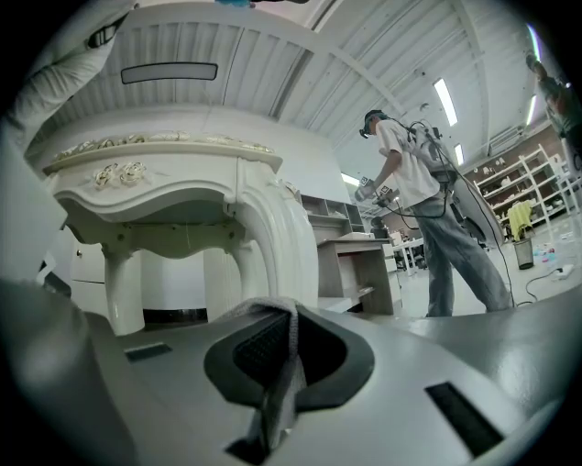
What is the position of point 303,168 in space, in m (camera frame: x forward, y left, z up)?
(1.665, -0.161, 0.822)

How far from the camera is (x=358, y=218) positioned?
161.8 cm

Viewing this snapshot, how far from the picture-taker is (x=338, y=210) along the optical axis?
5.128ft

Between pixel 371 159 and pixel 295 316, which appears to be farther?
pixel 371 159

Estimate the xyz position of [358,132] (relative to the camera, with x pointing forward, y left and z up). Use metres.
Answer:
(2.212, -1.314, 1.972)

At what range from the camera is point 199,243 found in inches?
11.14

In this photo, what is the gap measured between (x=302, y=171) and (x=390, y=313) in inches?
71.22

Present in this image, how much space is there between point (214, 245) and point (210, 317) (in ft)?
1.23

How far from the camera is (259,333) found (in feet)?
0.21

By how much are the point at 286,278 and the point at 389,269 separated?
1407 mm

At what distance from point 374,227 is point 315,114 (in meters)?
2.11

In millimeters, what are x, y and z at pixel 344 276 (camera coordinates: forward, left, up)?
(1274, -524, -428)

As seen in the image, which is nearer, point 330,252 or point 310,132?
point 330,252

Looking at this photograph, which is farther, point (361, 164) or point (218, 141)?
point (361, 164)

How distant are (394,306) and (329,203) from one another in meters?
1.25

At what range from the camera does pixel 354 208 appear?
5.433 feet

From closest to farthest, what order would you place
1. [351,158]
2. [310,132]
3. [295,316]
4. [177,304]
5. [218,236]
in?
[295,316]
[218,236]
[177,304]
[310,132]
[351,158]

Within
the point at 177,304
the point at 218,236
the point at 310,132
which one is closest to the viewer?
the point at 218,236

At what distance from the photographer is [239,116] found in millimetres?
1524

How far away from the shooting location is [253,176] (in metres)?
0.14

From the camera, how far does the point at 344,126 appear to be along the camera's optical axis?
208.7cm

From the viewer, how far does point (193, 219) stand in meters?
0.27

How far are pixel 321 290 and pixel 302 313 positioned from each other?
1.00 metres
